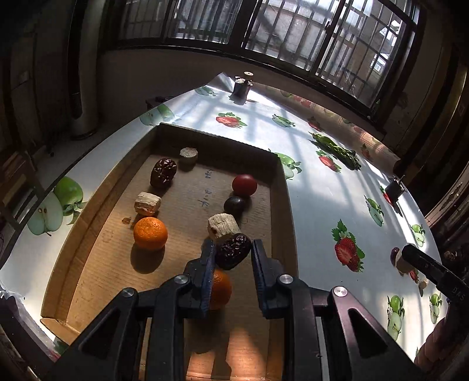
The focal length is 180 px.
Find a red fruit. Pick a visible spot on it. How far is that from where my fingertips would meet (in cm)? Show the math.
Where the fingertips would meet: pixel (233, 244), depth ≈ 13.1 cm
Red fruit: pixel (245, 185), depth ≈ 22.2 cm
Forward = object depth - fingertip depth = 22.2 - 13.1 = 9.1 cm
Right of the fingertips ≈ 1.4 cm
Down from the fingertips ≈ -4.9 cm
Total distance = √(forward² + right² + down²) = √(9.1² + 1.4² + (-4.9)²) = 10.4 cm
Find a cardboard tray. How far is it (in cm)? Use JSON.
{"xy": [235, 344], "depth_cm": 11.8}
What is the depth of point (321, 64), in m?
0.939
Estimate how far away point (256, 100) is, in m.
0.578
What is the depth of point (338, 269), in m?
0.200
